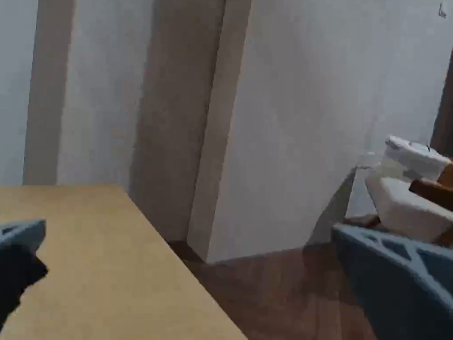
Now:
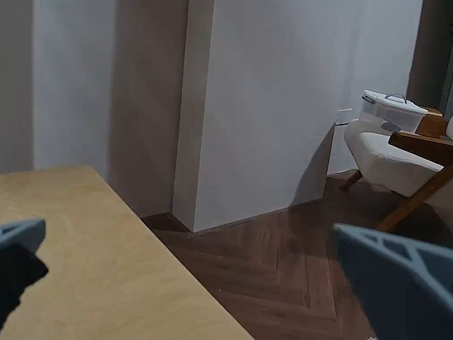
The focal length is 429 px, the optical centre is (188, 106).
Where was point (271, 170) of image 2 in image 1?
[289, 208]
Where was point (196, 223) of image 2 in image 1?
[209, 255]
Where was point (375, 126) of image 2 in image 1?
[397, 172]
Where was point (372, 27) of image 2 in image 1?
[400, 74]
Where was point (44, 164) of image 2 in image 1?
[71, 184]
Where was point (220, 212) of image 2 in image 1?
[234, 247]
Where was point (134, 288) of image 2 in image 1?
[155, 300]
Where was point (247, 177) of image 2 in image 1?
[264, 213]
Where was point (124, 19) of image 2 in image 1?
[157, 48]
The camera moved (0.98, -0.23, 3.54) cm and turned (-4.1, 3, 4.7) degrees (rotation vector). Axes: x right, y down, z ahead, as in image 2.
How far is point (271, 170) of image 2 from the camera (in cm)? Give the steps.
In image 1: (289, 208)
Lens distortion: small
With the camera's turn undone = (289, 208) rotated by (4.1, -3, -4.7) degrees = (271, 168)
Parallax in y = 168 - 170 = -2 px, too small to triangulate
Depth by eye: about 204.7 cm
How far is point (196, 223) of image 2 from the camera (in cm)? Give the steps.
In image 1: (209, 255)
Lens distortion: small
With the camera's turn undone = (209, 255) rotated by (4.1, -3, -4.7) degrees = (197, 220)
Parallax in y = 220 - 223 = -3 px, too small to triangulate
Depth by eye: about 187.2 cm
